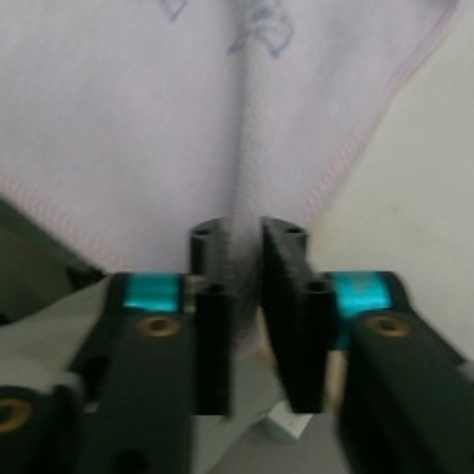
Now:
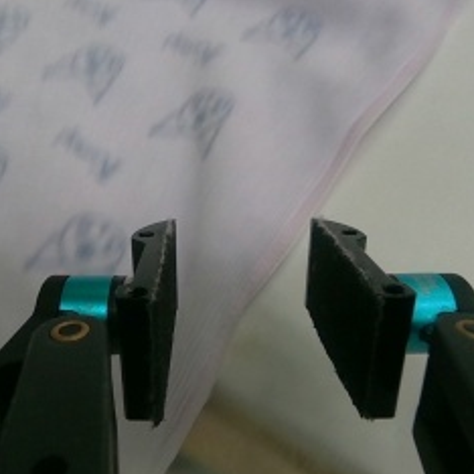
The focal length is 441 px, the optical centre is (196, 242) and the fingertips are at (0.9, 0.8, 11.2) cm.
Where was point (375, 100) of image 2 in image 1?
[415, 48]
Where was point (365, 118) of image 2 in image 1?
[408, 62]
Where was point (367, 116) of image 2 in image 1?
[410, 61]
